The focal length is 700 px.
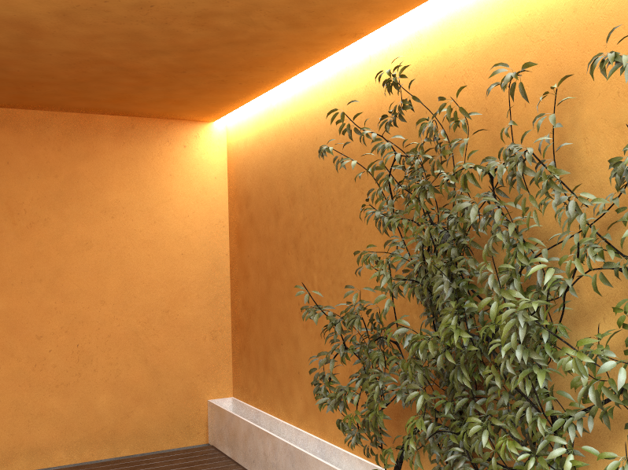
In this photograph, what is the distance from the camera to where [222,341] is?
6552 millimetres

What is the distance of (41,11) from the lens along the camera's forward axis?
3.61m

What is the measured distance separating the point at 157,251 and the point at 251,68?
7.30 feet

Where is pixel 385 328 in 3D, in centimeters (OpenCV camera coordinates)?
(36, 48, 356)

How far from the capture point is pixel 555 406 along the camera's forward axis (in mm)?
3004

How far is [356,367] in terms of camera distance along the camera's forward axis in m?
4.52

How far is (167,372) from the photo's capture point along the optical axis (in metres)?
6.31

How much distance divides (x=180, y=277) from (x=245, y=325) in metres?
0.76

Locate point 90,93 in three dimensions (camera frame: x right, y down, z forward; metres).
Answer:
(-1.70, -1.08, 5.36)

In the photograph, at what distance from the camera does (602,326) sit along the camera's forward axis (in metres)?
2.78

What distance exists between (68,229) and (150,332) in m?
1.15

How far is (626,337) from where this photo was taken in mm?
2680

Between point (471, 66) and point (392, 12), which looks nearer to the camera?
point (471, 66)

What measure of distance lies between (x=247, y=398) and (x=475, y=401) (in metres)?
3.37

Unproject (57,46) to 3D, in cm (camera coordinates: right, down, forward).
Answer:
(-153, -112, 419)

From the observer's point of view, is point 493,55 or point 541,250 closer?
point 541,250

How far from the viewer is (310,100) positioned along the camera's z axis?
16.6ft

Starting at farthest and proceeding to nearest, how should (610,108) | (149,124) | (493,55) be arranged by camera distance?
(149,124) → (493,55) → (610,108)

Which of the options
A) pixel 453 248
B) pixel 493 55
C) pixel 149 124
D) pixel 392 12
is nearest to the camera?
pixel 453 248

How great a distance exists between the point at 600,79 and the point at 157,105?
12.9 feet

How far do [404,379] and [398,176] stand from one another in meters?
1.28

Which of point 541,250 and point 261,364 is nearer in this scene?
point 541,250

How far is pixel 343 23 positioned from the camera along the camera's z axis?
391 centimetres
